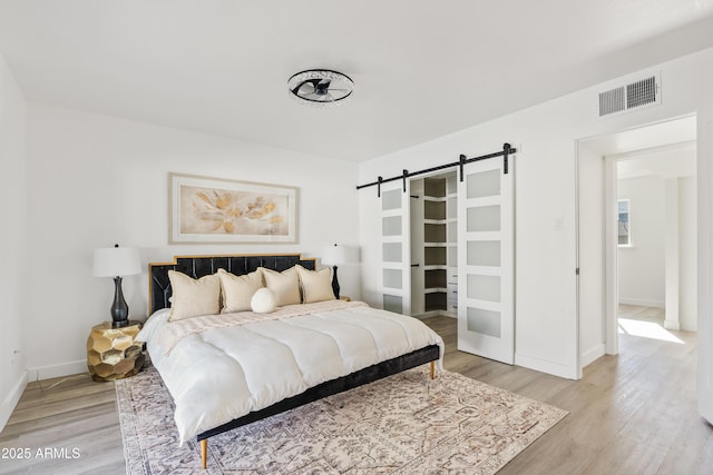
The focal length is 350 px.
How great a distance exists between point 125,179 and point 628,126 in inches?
189

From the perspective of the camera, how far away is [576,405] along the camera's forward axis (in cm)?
266

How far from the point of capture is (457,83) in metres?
2.95

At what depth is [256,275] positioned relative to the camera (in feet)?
12.8

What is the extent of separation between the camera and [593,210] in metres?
3.68

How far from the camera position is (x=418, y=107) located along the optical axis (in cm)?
345

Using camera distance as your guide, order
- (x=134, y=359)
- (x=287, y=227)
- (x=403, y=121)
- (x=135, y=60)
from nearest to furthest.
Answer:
1. (x=135, y=60)
2. (x=134, y=359)
3. (x=403, y=121)
4. (x=287, y=227)

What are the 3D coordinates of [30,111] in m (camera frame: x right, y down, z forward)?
(-3.07, -1.18, 3.25)

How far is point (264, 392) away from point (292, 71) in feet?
7.62

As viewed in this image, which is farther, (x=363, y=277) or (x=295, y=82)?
(x=363, y=277)

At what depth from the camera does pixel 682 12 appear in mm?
2033

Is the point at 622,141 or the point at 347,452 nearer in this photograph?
the point at 347,452

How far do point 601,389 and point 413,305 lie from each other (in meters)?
3.08

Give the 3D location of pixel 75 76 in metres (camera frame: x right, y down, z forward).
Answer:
(-2.25, -1.29, 2.77)

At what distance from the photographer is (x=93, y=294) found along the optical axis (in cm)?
350

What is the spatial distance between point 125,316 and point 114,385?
0.62m

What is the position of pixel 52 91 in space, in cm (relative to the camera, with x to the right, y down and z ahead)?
(-268, -129, 305)

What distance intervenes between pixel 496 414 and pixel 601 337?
2143mm

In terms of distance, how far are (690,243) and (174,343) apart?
6.43m

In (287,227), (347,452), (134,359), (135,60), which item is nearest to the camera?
(347,452)

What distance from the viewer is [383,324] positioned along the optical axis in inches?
116

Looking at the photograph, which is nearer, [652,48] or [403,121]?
[652,48]

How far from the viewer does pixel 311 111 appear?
3.56 metres
